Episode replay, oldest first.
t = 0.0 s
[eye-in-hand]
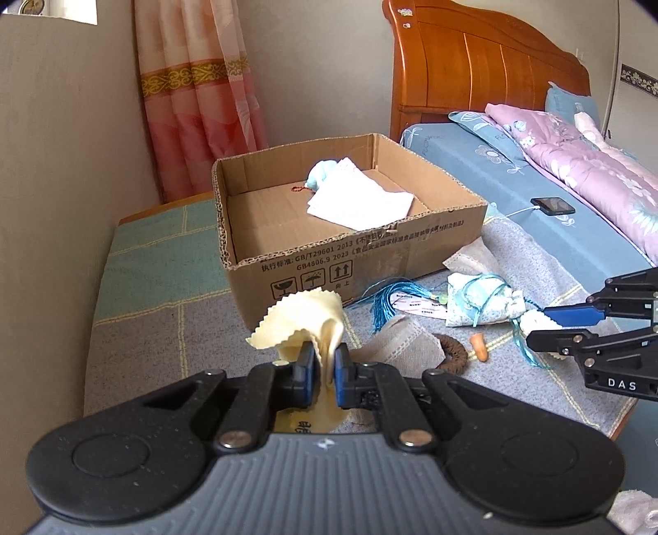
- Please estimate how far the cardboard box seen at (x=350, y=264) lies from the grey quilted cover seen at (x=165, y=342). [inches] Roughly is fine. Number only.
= 7
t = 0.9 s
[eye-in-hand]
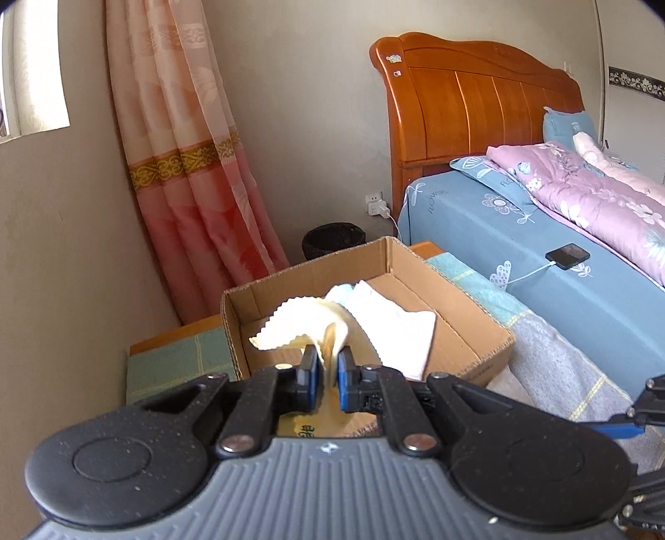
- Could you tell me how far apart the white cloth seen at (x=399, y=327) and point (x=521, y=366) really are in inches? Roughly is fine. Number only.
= 6
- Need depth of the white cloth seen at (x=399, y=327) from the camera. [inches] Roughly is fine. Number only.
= 14
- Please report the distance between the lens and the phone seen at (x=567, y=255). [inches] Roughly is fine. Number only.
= 25
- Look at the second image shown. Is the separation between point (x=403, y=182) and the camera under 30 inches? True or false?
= false
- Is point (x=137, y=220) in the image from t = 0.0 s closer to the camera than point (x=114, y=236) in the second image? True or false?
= true
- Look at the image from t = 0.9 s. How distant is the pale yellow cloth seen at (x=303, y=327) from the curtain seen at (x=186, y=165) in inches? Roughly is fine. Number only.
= 26
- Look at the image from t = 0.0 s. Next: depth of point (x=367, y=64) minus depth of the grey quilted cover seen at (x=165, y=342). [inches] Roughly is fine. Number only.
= 32
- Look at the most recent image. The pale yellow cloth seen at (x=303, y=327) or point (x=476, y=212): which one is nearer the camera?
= pale yellow cloth seen at (x=303, y=327)
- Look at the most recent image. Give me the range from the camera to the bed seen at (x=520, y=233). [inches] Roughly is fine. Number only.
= 30
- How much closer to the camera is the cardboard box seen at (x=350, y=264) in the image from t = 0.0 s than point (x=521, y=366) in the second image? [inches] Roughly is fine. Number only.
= 2
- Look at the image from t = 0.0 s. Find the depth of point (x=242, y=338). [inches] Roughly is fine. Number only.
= 10
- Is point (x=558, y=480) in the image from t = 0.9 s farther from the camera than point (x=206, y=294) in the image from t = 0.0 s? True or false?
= false
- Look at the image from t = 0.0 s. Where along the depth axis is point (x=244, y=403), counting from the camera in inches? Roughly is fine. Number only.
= 3
